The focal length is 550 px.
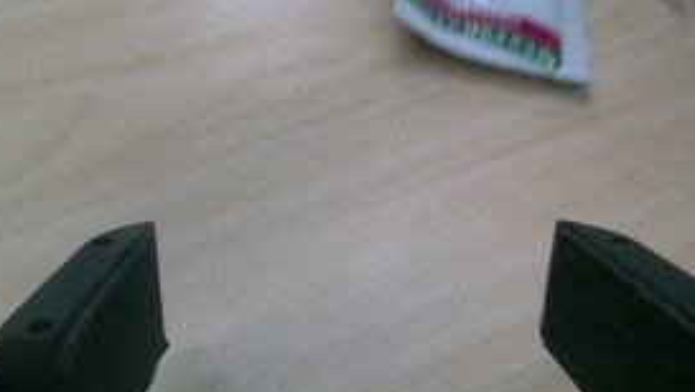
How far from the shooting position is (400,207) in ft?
0.51

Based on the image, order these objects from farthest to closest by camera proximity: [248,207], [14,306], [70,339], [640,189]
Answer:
[640,189] > [248,207] > [14,306] > [70,339]

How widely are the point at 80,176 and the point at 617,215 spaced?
0.493 ft

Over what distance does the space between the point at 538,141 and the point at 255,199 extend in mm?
88

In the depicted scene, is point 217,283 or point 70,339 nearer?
point 70,339

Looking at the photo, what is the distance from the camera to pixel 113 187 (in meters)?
0.14

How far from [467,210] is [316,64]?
0.07m

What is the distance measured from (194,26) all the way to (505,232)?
115 mm

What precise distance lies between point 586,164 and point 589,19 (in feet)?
0.22

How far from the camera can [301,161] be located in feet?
0.51

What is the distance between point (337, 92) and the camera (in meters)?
0.17

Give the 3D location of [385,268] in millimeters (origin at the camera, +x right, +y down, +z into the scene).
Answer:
(10, 19, 144)

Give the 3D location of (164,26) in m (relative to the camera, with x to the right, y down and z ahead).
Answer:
(-0.059, -0.054, 0.174)

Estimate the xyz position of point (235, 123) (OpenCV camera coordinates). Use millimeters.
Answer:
(-33, -21, 159)

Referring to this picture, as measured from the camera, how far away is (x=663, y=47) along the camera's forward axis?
0.20 meters

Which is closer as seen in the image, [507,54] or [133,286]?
[133,286]

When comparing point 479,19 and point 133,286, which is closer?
point 133,286

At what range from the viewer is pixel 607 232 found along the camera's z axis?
0.309ft

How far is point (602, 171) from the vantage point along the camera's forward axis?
172 mm

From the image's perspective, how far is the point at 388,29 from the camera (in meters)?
0.19

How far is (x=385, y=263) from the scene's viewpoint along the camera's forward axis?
0.14 meters

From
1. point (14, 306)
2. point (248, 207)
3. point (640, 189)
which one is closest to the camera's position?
point (14, 306)

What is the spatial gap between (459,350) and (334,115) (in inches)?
2.97
